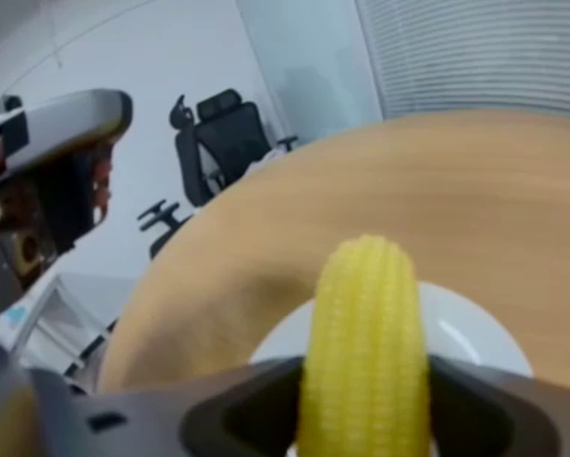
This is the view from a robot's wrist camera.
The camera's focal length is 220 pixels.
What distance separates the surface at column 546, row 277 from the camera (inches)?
The depth is 3.0 inches.
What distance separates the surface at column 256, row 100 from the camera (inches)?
The depth is 72.8 inches.
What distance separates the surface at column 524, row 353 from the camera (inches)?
The depth is 2.3 inches.
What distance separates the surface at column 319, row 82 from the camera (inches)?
The depth is 45.8 inches.
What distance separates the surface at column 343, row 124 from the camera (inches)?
The depth is 46.8 inches.
